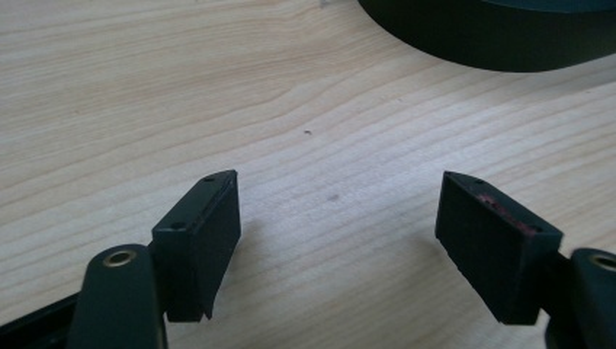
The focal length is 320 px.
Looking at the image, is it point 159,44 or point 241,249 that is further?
point 159,44

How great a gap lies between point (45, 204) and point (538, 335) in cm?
16.2

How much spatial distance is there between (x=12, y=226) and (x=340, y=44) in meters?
0.152

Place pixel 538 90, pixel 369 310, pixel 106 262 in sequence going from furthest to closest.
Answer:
pixel 538 90
pixel 369 310
pixel 106 262

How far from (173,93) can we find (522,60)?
0.510 ft

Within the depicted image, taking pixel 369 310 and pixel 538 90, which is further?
pixel 538 90

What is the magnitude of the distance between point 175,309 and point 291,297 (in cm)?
4.1

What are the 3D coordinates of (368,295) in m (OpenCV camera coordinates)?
(0.019, 0.038, 0.099)

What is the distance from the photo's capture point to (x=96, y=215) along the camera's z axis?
112 mm

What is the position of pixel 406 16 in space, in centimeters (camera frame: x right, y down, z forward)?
(4.5, -7.4, 14.6)

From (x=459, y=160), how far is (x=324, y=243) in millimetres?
63

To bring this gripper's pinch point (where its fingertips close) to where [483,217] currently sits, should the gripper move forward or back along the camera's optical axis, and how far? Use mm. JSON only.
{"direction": "back", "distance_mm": 40}

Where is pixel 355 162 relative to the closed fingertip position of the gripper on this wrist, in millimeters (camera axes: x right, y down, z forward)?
(9, -12, 9)

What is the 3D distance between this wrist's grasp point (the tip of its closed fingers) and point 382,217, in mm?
18

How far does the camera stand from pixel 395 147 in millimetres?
125

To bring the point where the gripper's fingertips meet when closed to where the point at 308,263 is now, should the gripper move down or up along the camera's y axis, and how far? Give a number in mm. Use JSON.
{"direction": "down", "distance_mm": 22}

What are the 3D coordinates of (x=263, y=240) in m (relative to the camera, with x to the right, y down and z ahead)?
(-0.015, 0.022, 0.108)

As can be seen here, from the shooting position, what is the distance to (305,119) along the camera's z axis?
0.434 feet

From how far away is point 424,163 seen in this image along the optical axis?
12.2 cm

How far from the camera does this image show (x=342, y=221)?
111 mm

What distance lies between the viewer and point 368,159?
0.404ft

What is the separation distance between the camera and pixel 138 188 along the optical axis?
4.61 inches

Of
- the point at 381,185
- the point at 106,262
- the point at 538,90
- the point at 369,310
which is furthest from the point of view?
the point at 538,90

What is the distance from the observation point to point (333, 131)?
130 mm

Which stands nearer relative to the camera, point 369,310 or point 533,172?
point 369,310

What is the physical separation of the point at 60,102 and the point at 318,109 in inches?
4.48

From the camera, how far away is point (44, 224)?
0.110 metres
